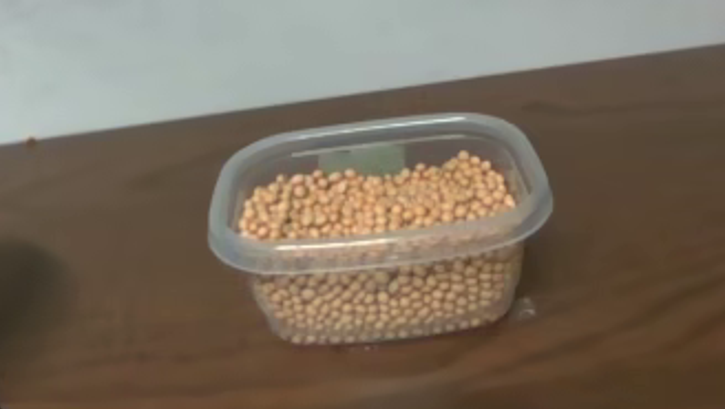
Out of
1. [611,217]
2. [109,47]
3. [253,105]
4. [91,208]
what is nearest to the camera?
[611,217]

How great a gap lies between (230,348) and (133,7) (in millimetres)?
317

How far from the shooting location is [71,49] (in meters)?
0.569

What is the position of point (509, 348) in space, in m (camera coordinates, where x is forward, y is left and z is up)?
(0.344, -0.070, -0.069)

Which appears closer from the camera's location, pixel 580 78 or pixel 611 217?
pixel 611 217

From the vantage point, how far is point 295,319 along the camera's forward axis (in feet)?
1.121

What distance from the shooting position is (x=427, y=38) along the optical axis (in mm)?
599

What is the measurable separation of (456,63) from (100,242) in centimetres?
32.5

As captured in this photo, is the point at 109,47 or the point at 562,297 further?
the point at 109,47

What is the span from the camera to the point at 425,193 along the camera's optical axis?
37.2cm

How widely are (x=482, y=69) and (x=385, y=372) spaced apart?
1.163 ft

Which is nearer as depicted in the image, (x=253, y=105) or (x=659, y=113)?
(x=659, y=113)

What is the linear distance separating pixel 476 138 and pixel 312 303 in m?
0.134

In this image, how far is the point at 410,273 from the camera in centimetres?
32.2

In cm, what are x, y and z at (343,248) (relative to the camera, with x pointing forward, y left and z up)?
(31.3, 0.8, -1.9)

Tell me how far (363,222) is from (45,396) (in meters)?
0.178

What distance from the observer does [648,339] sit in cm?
33.9

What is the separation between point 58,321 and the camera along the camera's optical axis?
40.0 cm

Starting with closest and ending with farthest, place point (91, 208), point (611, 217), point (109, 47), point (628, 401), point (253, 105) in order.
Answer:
point (628, 401) < point (611, 217) < point (91, 208) < point (109, 47) < point (253, 105)

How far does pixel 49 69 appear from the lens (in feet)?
1.890

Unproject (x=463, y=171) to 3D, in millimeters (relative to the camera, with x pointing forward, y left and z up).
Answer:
(387, -54, 18)

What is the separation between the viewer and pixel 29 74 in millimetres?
575

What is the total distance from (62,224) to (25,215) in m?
0.038
